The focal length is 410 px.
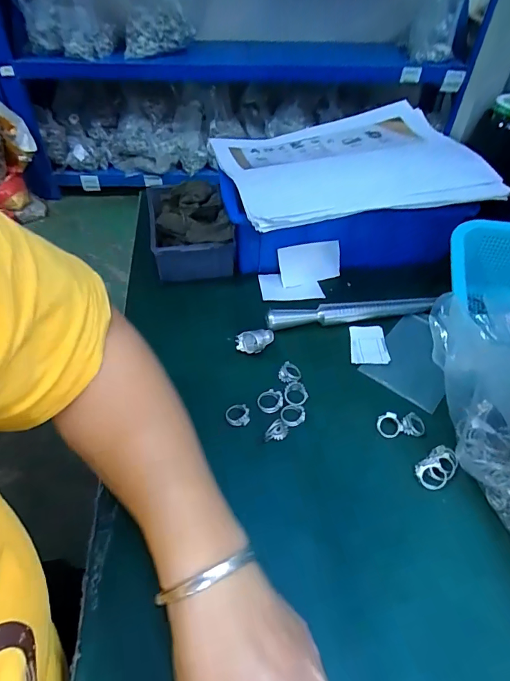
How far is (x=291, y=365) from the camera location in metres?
0.411

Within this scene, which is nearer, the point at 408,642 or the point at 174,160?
the point at 408,642

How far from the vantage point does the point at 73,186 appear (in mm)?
2157

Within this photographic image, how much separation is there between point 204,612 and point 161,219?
1.380 ft

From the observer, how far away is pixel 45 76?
1.909 meters

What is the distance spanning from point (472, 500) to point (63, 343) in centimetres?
32.1

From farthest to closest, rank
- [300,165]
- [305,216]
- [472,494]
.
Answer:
[300,165]
[305,216]
[472,494]

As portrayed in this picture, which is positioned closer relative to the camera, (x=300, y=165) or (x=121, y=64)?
(x=300, y=165)

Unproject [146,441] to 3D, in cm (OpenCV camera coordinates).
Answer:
(-6.3, 5.9, 23.9)

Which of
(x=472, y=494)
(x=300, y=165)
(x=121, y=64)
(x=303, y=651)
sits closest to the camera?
(x=303, y=651)

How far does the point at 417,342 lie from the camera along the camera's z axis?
0.444 metres

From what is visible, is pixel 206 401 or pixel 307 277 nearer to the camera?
pixel 206 401

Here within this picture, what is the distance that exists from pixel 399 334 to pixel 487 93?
0.986 feet

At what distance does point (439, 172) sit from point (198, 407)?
37.7 centimetres

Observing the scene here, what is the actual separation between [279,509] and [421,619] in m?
0.119

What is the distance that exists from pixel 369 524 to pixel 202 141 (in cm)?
189.2

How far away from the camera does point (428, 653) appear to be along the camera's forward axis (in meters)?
0.266

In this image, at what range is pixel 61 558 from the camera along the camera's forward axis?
411 millimetres

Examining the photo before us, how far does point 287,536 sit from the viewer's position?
1.045ft

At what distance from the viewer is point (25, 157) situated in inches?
79.26

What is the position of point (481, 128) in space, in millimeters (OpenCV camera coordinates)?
(269, -252, 488)

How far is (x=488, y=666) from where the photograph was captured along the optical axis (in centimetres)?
25.9

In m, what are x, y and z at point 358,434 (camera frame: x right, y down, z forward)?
(0.093, 0.084, 0.368)
